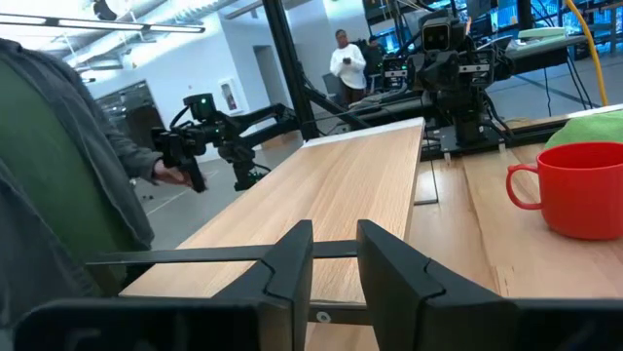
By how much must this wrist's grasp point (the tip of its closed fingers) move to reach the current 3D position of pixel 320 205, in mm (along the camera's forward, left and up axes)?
(172, 1, -6)

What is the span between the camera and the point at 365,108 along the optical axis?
1165 mm

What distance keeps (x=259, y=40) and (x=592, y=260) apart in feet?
17.450

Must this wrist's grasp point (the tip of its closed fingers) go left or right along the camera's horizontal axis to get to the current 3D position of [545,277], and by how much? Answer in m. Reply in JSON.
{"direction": "right", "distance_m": 0.229}

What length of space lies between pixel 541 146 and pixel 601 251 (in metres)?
0.358

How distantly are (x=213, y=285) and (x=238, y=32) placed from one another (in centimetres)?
506.3

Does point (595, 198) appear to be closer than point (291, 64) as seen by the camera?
Yes

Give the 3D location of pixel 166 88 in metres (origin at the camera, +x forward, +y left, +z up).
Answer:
(4.632, 2.109, 1.314)

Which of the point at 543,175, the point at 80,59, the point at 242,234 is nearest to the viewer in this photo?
the point at 242,234

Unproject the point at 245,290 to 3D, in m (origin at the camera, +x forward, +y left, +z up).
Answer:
(0.061, 0.012, -0.022)

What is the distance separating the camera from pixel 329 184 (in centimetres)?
32.3

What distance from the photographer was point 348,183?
0.310 m

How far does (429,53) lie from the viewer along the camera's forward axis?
1.819 feet

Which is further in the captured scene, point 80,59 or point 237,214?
point 80,59

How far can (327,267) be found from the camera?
0.185m

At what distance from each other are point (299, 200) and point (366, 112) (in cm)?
88.4

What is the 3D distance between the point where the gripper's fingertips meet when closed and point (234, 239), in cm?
17.4

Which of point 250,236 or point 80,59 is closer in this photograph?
point 250,236

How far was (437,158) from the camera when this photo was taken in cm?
72.3

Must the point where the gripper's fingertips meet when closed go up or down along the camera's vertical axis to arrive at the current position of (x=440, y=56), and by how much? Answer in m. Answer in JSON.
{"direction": "up", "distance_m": 0.223}

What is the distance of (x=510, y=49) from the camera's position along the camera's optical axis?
929 mm

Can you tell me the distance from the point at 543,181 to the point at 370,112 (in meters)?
0.798

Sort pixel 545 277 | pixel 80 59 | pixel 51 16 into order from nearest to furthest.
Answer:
pixel 545 277 < pixel 51 16 < pixel 80 59

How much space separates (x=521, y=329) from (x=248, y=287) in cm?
4.5

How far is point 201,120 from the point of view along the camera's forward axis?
75.5cm

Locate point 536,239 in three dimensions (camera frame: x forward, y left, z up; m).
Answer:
(0.375, -0.273, -0.074)

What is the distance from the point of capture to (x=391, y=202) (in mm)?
242
